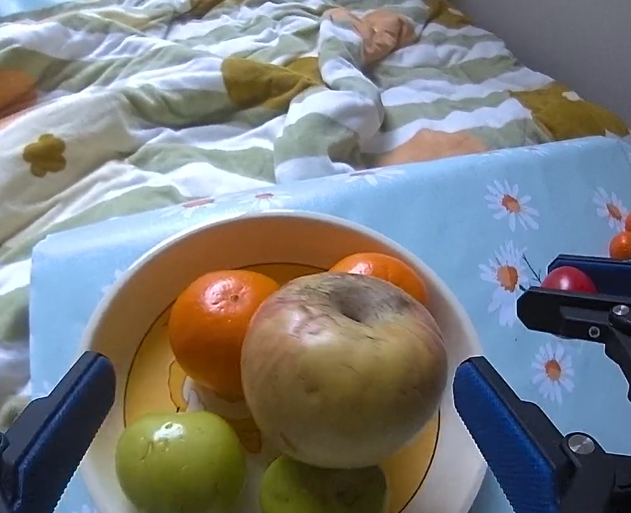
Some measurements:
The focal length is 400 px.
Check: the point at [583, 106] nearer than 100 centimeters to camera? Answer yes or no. yes
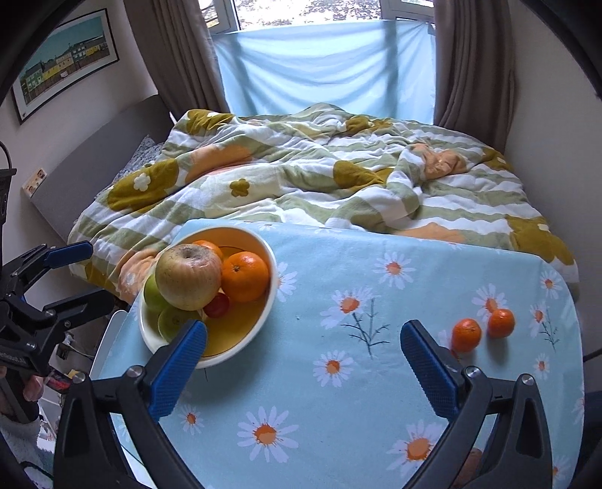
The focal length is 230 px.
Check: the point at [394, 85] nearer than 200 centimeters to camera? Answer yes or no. yes
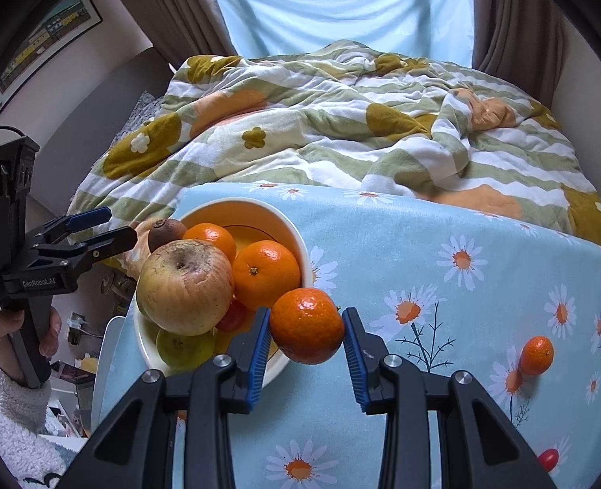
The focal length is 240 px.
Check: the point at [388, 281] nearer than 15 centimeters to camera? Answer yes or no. no
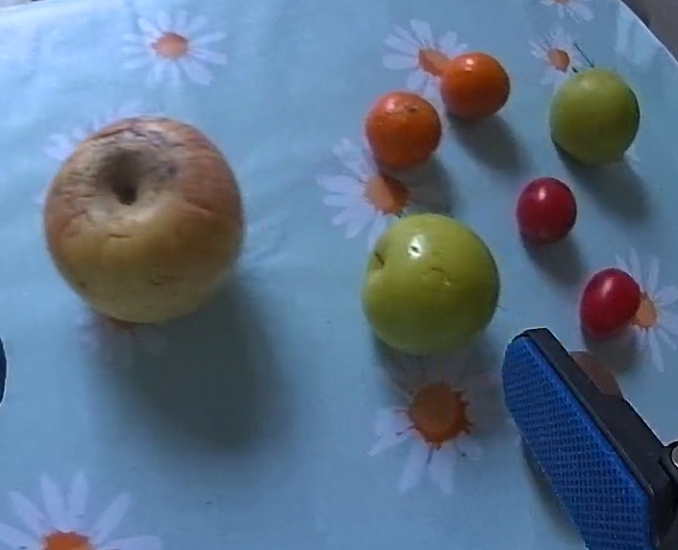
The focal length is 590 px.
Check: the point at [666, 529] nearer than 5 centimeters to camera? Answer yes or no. no
